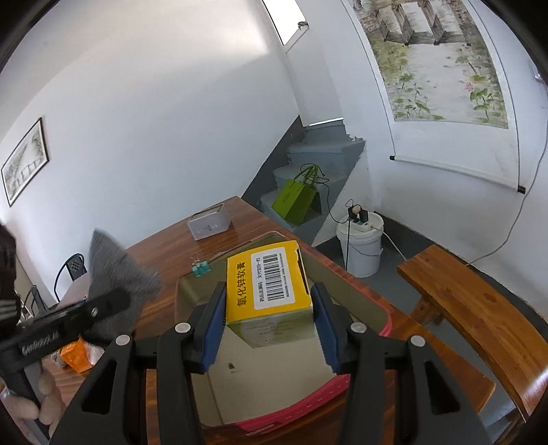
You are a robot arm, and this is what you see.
In terms of depth, which comes first from the camera: the spot at <244, 359> or the spot at <311, 214>? Answer in JSON.
Answer: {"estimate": "spot at <244, 359>"}
In terms of depth, which comes first from the camera: the spot at <223, 177> or the spot at <211, 289>? Answer in JSON.
Answer: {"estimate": "spot at <211, 289>"}
In terms of depth, which comes first from the camera: the spot at <332, 290> or the spot at <409, 247>? Answer in JSON.
Answer: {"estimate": "spot at <332, 290>"}
